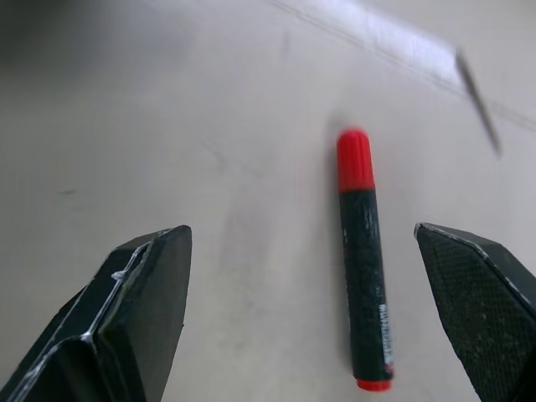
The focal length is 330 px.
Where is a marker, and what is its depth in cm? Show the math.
Pixel: (366, 262)
Edge pixels: (343, 261), (381, 258)
Apparent size = sqrt((381 - 343)^2 + (261 - 258)^2) = 38 px
True size ≈ 1.7 cm
Distance from the camera = focal length * true size / apparent size = 330 * 1.7 / 38 = 14.8 cm
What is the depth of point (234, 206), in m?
0.147
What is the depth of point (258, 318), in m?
0.138
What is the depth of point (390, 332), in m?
0.144
